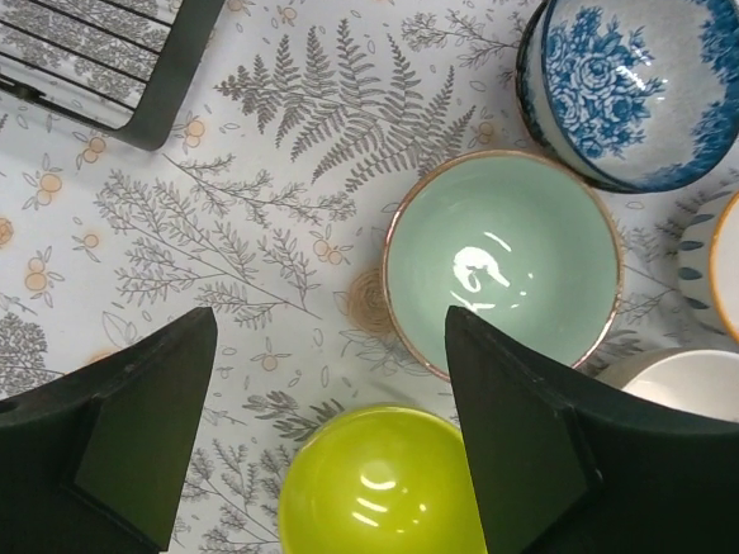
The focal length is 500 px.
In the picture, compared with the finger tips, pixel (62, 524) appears lower.
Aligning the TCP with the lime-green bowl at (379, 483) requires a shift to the right.
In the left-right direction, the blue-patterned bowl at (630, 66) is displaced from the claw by 16.6 cm right.
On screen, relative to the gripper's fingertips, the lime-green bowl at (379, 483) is lower.
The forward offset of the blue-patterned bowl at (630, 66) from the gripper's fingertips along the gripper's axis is 17.7 cm.
